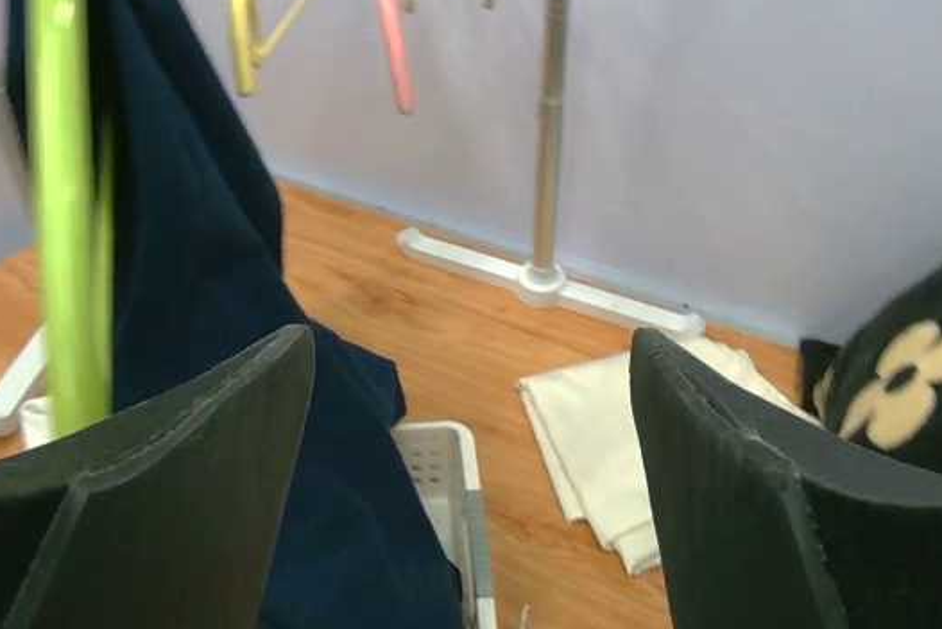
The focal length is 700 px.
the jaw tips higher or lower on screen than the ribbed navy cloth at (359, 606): higher
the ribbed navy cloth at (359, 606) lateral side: left
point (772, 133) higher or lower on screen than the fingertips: higher
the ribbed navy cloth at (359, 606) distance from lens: 310 millimetres
